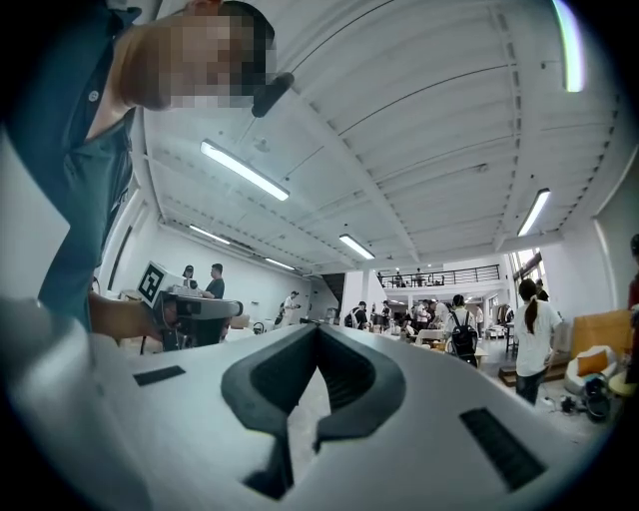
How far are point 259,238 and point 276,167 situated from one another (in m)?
2.69

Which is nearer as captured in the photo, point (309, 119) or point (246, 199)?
point (309, 119)

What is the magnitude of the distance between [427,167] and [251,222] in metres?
3.43

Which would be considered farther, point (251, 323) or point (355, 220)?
point (251, 323)

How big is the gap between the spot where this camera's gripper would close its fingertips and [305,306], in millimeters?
5913

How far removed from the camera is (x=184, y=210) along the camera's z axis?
9.664 feet

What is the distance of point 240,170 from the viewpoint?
1459 mm

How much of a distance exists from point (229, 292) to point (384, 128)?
5.51 meters

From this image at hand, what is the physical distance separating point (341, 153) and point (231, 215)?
9.222 feet

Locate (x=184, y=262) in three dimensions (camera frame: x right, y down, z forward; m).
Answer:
(-4.091, 0.293, 3.649)

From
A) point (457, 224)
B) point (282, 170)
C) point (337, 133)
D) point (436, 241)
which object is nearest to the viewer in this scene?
point (337, 133)

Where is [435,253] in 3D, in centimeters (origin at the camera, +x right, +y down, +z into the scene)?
(290.1, -0.7, 324.8)

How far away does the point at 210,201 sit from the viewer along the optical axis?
263.3cm

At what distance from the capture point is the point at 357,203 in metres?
2.22

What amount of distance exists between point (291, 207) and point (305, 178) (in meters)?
0.76

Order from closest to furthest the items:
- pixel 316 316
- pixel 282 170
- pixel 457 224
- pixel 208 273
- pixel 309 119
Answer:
pixel 309 119, pixel 282 170, pixel 457 224, pixel 208 273, pixel 316 316

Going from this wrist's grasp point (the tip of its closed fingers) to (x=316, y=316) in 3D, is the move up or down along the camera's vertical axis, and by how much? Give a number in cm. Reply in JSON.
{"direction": "down", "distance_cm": 229.2}

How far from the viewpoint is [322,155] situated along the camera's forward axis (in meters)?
1.53

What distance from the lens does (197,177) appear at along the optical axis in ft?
6.49

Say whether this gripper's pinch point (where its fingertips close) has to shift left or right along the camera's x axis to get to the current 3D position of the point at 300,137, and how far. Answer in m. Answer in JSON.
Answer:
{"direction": "left", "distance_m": 0.201}

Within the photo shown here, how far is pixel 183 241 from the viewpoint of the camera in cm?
362.7

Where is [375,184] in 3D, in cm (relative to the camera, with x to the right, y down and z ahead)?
(72.4, -89.8, 179.4)

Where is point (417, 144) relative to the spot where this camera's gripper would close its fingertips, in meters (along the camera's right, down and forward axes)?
(0.994, -1.155, 1.062)

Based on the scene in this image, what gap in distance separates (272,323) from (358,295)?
3.27 meters

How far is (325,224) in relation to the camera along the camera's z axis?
115.59 inches

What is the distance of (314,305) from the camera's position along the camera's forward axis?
17.909 ft

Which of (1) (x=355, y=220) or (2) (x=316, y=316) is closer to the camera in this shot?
(1) (x=355, y=220)
